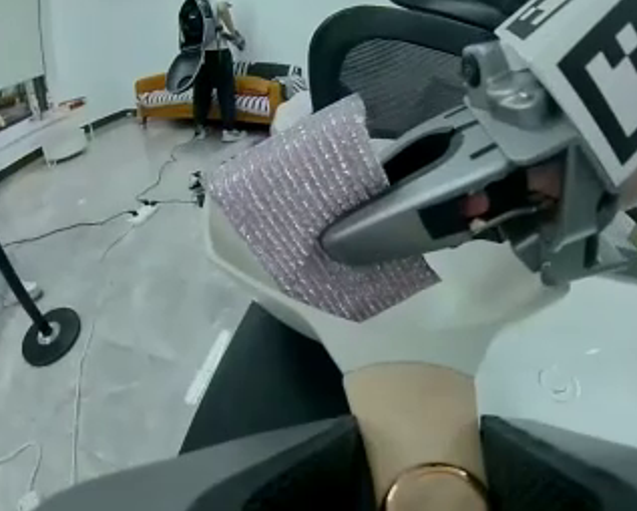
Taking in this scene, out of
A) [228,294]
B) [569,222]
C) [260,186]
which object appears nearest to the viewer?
[569,222]

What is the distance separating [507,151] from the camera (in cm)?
9.6

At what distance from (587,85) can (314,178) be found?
0.405 ft

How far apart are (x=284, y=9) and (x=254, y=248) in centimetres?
363.9

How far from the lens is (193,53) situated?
84.52 inches

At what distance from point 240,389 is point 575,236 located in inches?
9.54

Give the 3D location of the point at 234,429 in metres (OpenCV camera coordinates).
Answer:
(-0.066, 0.121, 0.205)

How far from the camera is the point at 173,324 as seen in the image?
1.266 m

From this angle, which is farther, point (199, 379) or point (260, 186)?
point (199, 379)

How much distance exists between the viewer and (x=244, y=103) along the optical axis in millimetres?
2796

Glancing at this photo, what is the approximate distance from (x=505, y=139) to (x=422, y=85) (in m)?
0.334

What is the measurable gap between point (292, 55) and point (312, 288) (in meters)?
3.570

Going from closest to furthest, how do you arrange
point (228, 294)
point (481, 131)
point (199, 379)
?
point (481, 131)
point (199, 379)
point (228, 294)

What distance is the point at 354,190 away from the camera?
0.501ft

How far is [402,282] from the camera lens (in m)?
0.175

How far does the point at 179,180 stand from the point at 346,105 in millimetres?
2352

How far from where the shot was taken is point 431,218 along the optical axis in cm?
12.4

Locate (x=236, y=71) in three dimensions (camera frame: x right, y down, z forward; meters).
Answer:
(-0.954, -1.904, 3.062)

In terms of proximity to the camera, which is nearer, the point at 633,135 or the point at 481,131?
the point at 633,135

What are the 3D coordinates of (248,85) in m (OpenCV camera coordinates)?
(-0.735, -1.591, 2.802)

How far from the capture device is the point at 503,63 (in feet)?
0.349

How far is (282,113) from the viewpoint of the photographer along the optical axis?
268.6 cm

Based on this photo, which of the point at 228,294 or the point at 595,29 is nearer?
the point at 595,29
